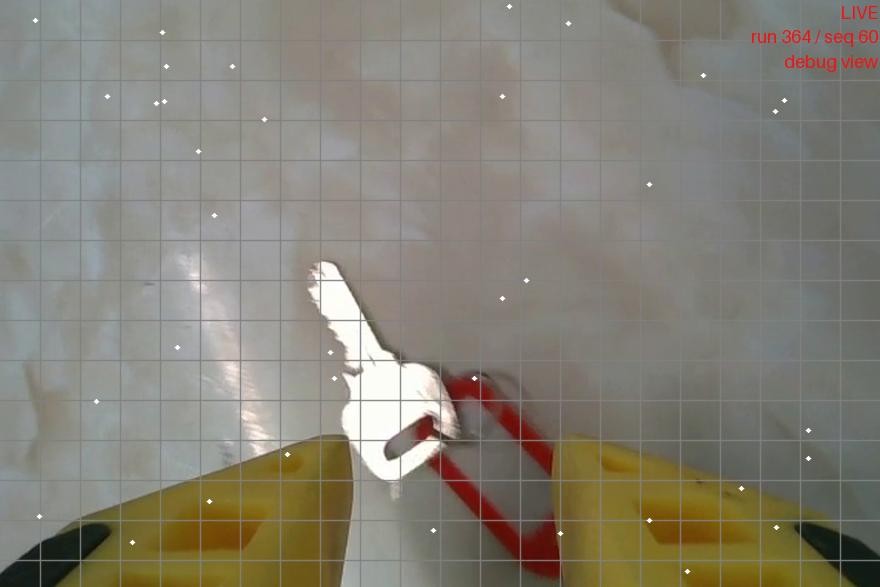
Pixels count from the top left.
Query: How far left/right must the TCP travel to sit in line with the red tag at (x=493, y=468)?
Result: 0.4 inches to the right
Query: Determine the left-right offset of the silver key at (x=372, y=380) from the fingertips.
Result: 0.7 inches to the left
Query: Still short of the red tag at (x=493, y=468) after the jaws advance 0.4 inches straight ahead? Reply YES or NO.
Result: YES
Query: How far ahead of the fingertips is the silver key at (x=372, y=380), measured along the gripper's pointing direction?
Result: Approx. 1.6 inches
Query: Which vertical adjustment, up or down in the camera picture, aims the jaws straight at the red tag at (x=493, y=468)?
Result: Down
